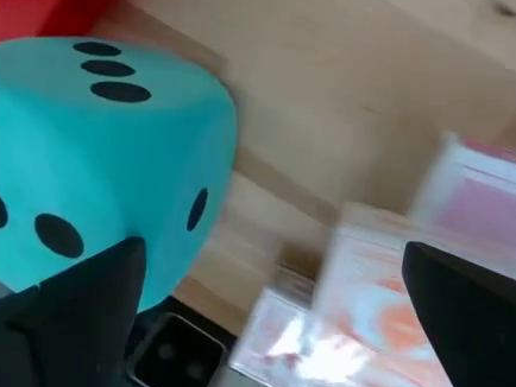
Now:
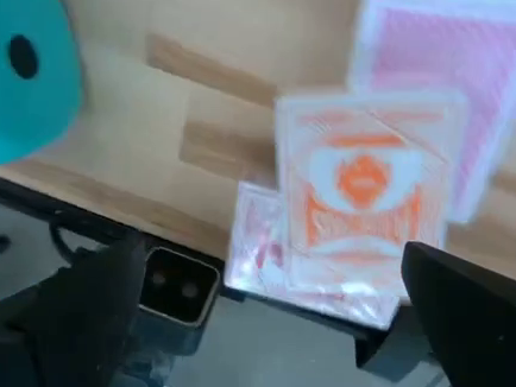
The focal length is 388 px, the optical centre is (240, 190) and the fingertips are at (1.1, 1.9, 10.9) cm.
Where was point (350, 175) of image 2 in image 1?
[391, 317]
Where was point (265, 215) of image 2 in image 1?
[287, 324]
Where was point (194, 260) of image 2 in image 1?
[204, 334]
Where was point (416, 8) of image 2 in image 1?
[500, 187]
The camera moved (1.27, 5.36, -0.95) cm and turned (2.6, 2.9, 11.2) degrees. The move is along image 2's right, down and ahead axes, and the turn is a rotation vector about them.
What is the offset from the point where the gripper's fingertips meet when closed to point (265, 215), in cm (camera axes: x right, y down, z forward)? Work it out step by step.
In image 1: (287, 324)
Lens distortion: small
Corrected for the turn = (287, 324) rotated by (-2.6, -2.9, -11.2) degrees = (295, 333)
Shift in y = 333 - 215 = 118 px
Pixels from centre = 333 - 190 = 143 px
Depth = (focal length * move down - pixels from centre * move ahead) / shift = (388 * 5.36 - 143 * (-0.95)) / 118 = (2079.68 - (-135.85)) / 118 = 2215.53 / 118 = 18.8 cm
Right of the camera = (x - centre x) * depth / focal length = (265 - 240) * 18.8 / 388 = 1.2 cm
Down from the camera = (y - centre y) * depth / focal length = (215 - 190) * 18.8 / 388 = 1.2 cm
From the fingertips = (right, down, depth) - fingertips = (1.2, 1.2, 18.8) - (1.1, 1.9, 10.9) = (0.1, -0.7, 7.9) cm
Between the fingers? no
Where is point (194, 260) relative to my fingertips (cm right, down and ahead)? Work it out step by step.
In image 1: (204, 334)
Lens distortion: small
Corrected for the turn = (204, 334) rotated by (-2.6, -2.9, -11.2) degrees = (214, 361)
Shift in y = 361 - 260 = 101 px
Pixels from centre = 361 - 190 = 171 px
Depth = (focal length * move down - pixels from centre * move ahead) / shift = (388 * 5.36 - 171 * (-0.95)) / 101 = (2079.68 - (-162.45)) / 101 = 2242.13 / 101 = 22.2 cm
Right of the camera = (x - centre x) * depth / focal length = (194 - 240) * 22.2 / 388 = -2.6 cm
Down from the camera = (y - centre y) * depth / focal length = (260 - 190) * 22.2 / 388 = 4.0 cm
From the fingertips = (right, down, depth) - fingertips = (-2.6, 4.0, 22.2) - (1.1, 1.9, 10.9) = (-3.7, 2.1, 11.3) cm
Between the fingers? no
